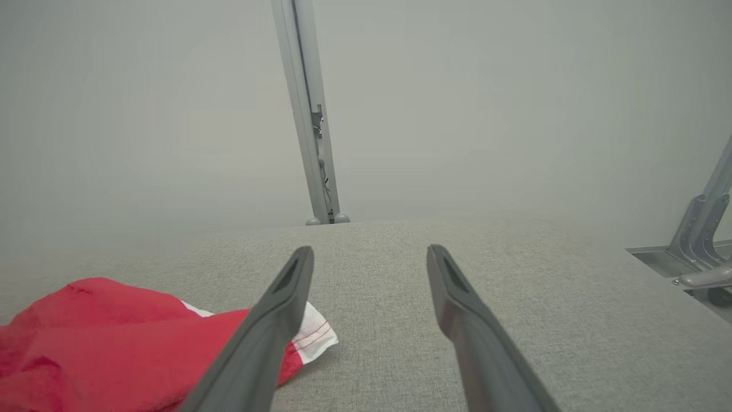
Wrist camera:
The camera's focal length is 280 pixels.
| measured depth of the spot at (x=648, y=199) | 0.691 m |
| distance from camera to the spot at (x=257, y=201) | 0.695 m |
| the spot at (x=477, y=349)/the spot at (x=390, y=248) farther from lens | The spot at (x=390, y=248) |
| the spot at (x=144, y=200) vs the spot at (x=366, y=27) nearer | The spot at (x=366, y=27) |
| camera-to-spot at (x=177, y=171) distance | 0.655 m |
